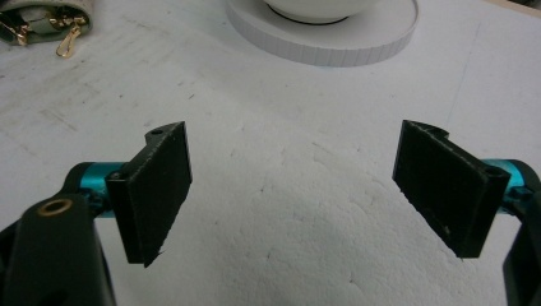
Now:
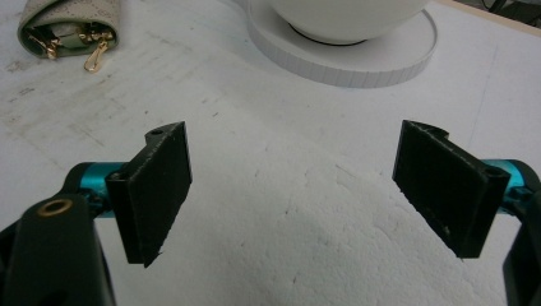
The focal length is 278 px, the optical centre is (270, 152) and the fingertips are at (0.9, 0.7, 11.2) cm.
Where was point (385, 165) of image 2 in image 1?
[364, 141]
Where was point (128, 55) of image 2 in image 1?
[102, 40]
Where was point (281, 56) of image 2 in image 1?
[259, 37]
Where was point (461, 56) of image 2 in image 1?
[442, 32]
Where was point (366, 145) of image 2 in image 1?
[345, 123]
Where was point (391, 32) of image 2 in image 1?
[371, 8]
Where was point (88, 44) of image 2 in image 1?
[60, 29]
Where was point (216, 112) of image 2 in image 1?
[192, 94]
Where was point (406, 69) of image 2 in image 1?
[385, 46]
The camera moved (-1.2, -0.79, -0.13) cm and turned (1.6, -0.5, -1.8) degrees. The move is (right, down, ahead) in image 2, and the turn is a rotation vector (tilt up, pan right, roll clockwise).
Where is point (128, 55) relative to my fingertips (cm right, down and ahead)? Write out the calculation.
Same point in image 1: (102, 40)
Lens distortion: small
Corrected for the turn = (102, 40) rotated by (-1.6, 0.5, 1.8) degrees = (111, 44)
Shift in x = 111 - 128 = -17 px
Pixels from centre = 111 - 270 = -159 px
Depth = (focal length · move right - pixels from centre · move ahead) / shift = (278 · (-1.2) - (-159) · (-0.13)) / (-17) = (-333.6 - 20.67) / (-17) = -354.27 / (-17) = 20.8 cm
Right of the camera = (x - centre x) · depth / focal length = (128 - 270) · 20.8 / 278 = -10.6 cm
Down from the camera = (y - centre y) · depth / focal length = (55 - 152) · 20.8 / 278 = -7.3 cm
Offset = (right, down, depth) - fingertips = (-10.6, -7.3, 20.8) - (0.9, 0.7, 11.2) = (-11.5, -8.0, 9.6) cm
If I closed now, would that point be between the fingertips? no
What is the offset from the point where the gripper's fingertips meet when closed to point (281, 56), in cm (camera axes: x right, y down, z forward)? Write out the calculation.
Same point in image 1: (259, 37)
Lens distortion: small
Corrected for the turn = (259, 37) rotated by (-1.6, 0.5, 1.8) degrees = (265, 46)
Shift in x = 265 - 281 = -16 px
Pixels from centre = 265 - 270 = -5 px
Depth = (focal length · move right - pixels from centre · move ahead) / shift = (278 · (-1.2) - (-5) · (-0.13)) / (-16) = (-333.6 - 0.65) / (-16) = -334.25 / (-16) = 20.9 cm
Right of the camera = (x - centre x) · depth / focal length = (281 - 270) · 20.9 / 278 = 0.8 cm
Down from the camera = (y - centre y) · depth / focal length = (56 - 152) · 20.9 / 278 = -7.2 cm
Offset = (right, down, depth) - fingertips = (0.8, -7.2, 20.9) - (0.9, 0.7, 11.2) = (-0.1, -7.9, 9.7) cm
If I closed now, would that point be between the fingertips? no
